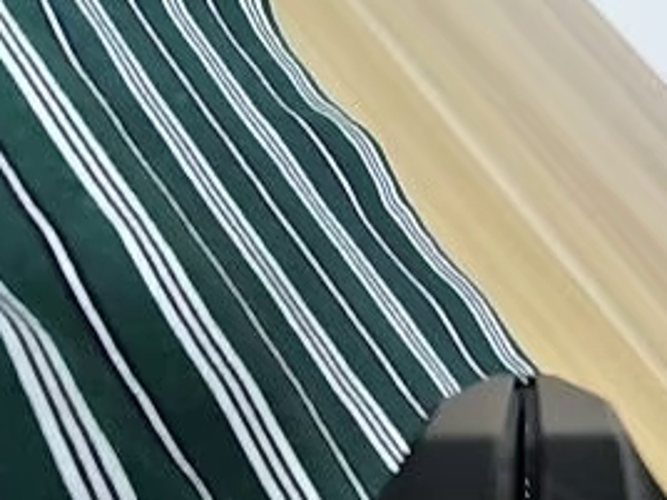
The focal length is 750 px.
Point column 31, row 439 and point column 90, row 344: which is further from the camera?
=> point column 90, row 344
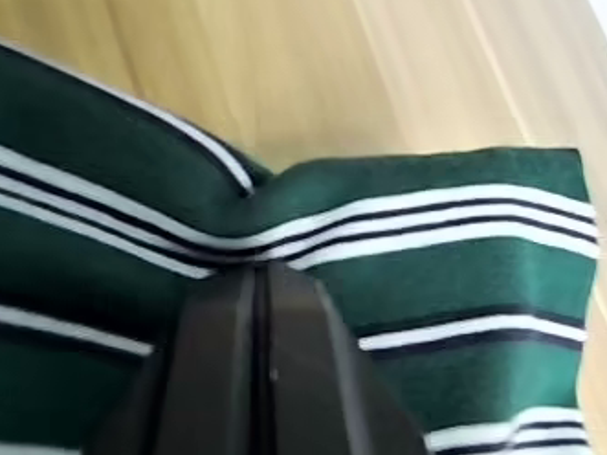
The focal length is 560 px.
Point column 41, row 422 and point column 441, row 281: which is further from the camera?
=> point column 441, row 281
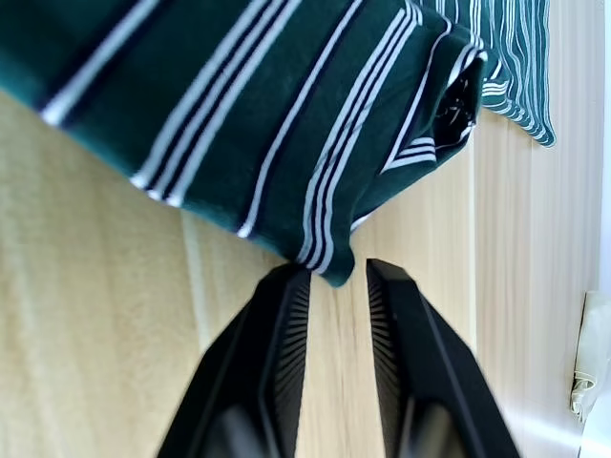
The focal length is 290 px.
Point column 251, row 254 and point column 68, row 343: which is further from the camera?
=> point column 251, row 254
